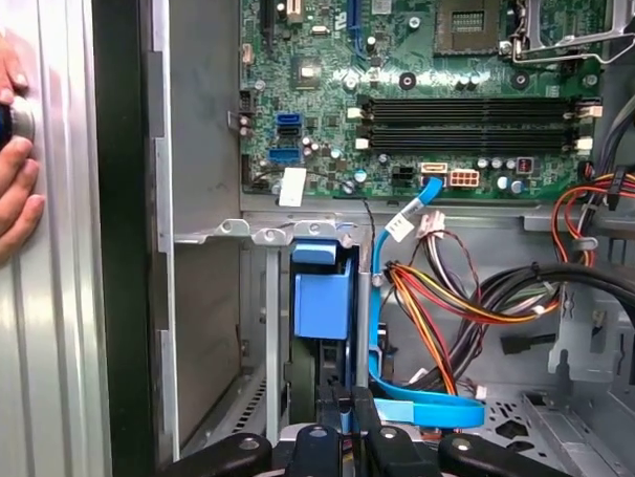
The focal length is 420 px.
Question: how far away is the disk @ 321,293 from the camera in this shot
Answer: The camera is 16.8 centimeters from the disk @ 321,293.

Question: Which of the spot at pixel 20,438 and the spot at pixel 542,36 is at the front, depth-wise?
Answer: The closer one is the spot at pixel 542,36.

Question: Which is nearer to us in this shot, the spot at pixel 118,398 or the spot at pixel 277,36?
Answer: Pretty sure it's the spot at pixel 118,398.

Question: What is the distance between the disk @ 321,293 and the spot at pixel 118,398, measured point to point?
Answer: They're about 9.3 centimeters apart.

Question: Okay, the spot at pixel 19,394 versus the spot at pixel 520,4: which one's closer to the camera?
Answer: The spot at pixel 520,4 is the nearer one.

